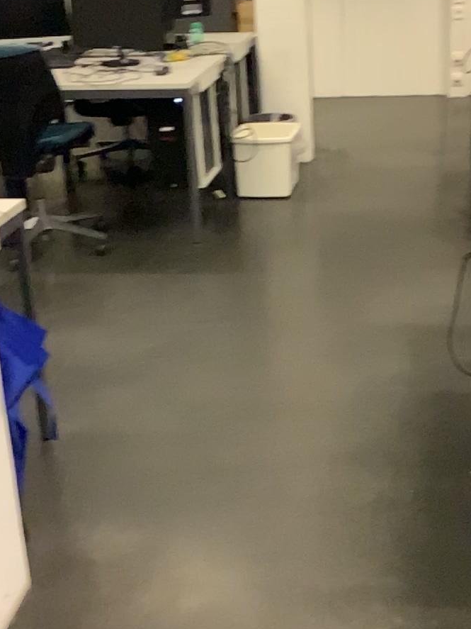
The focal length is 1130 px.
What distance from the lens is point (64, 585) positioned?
2661 mm

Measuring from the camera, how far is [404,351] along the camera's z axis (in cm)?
381

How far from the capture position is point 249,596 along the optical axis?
2.58m

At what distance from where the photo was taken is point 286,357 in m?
3.84

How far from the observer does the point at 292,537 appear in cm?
280

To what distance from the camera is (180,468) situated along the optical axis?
316 centimetres

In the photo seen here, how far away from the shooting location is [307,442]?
10.7ft

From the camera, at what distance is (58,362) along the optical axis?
12.8 ft
